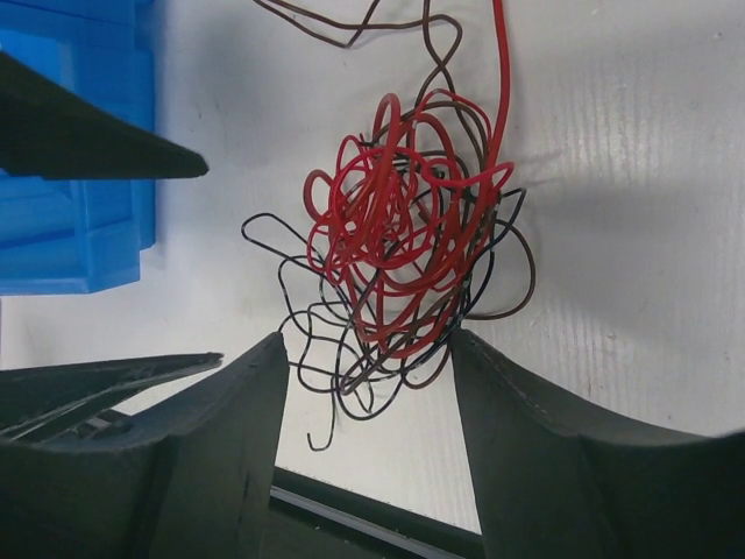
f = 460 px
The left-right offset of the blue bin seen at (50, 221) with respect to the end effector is nine inches left.
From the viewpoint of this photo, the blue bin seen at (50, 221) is thirteen inches away.
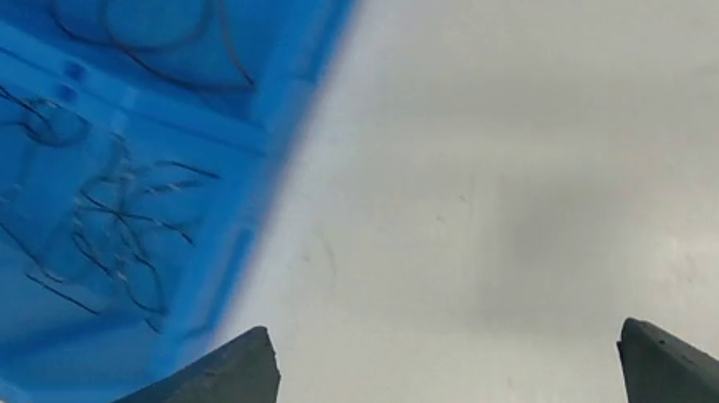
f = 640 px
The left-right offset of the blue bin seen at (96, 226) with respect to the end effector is nine inches left.
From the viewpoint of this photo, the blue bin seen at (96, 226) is sixteen inches away.
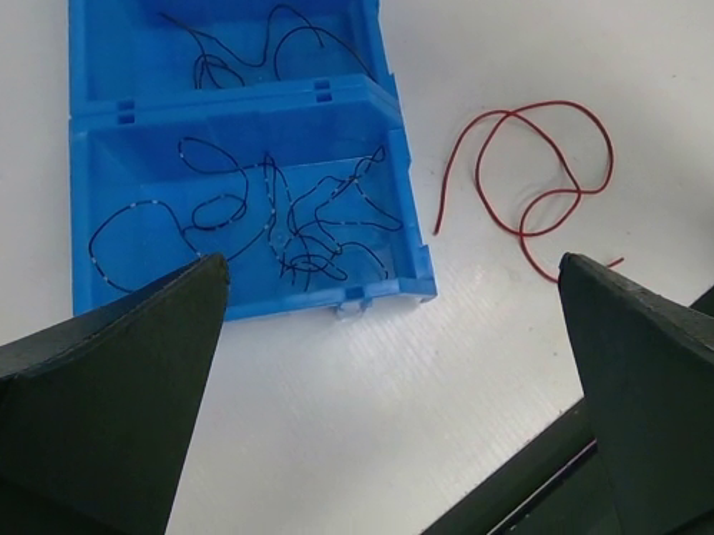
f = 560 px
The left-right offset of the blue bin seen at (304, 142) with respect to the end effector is three inches left.
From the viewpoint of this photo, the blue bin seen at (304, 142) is eighteen inches away.
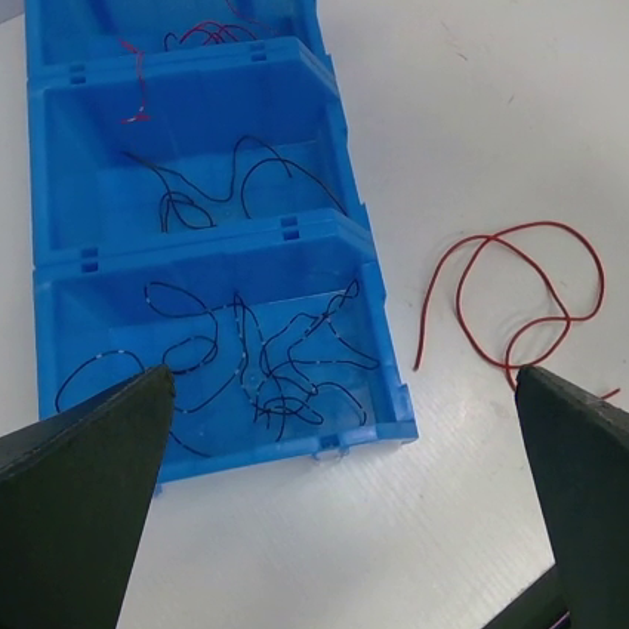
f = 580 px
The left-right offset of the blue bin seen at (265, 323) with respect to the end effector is three inches left.
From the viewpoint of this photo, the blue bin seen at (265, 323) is nineteen inches away.
